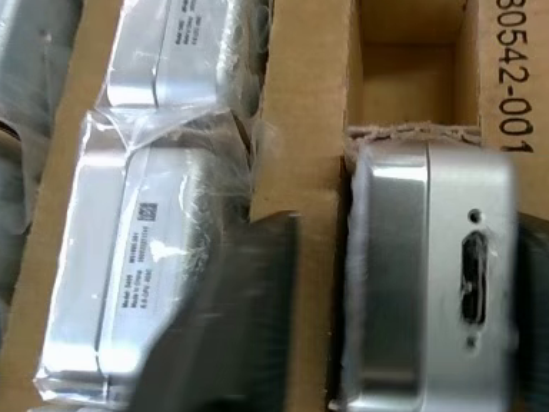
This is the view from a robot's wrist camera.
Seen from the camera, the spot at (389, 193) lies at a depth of 8.5 centimetres.
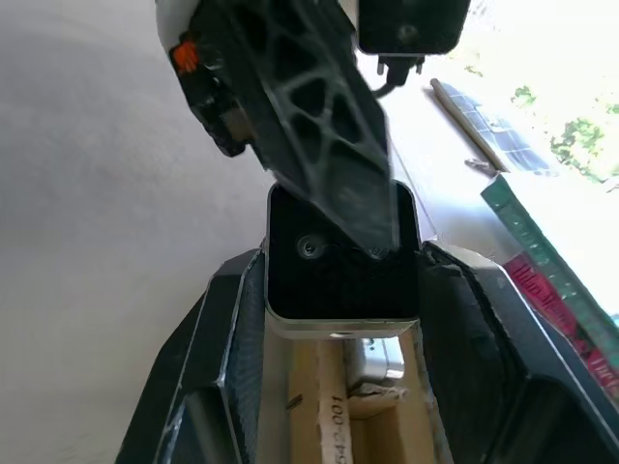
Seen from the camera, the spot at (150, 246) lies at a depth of 21.9 centimetres.
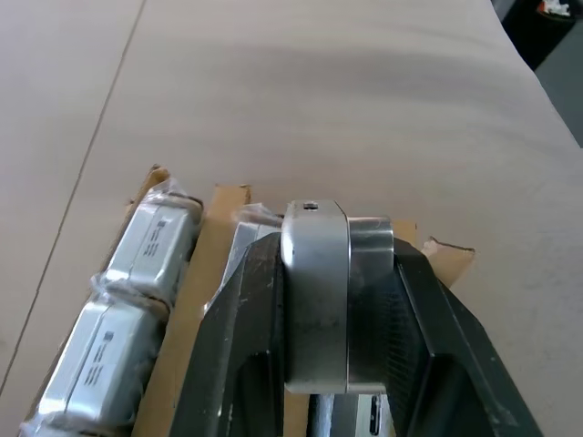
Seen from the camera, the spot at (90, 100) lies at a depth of 25.2 centimetres.
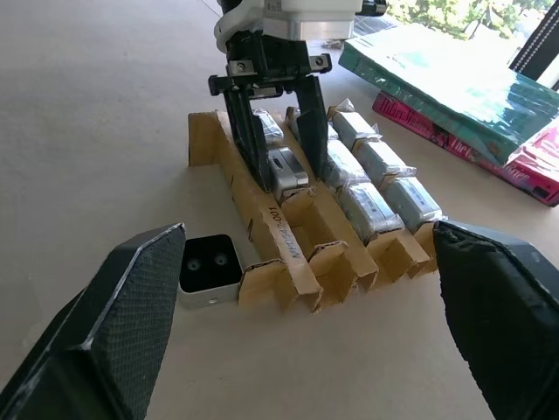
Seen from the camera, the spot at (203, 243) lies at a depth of 23.4 centimetres.
